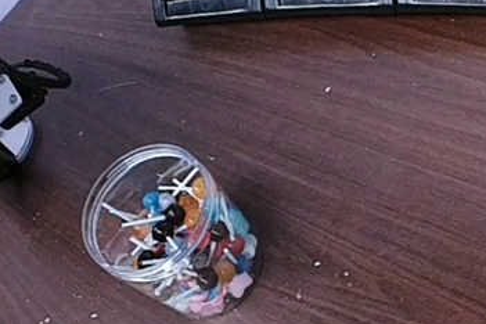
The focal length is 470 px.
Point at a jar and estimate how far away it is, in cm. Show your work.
Location: (164, 230)
Endpoints: (106, 170), (238, 302)
Size in pixels = sqrt((238 - 106)^2 + (302 - 170)^2) = 187 px
True size: about 12.5 cm
Depth = focal length * true size / size in pixels = 470 * 12.5 / 187 = 31.4 cm
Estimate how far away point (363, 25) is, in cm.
41.8
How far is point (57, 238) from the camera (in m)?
0.396
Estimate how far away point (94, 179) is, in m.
0.418
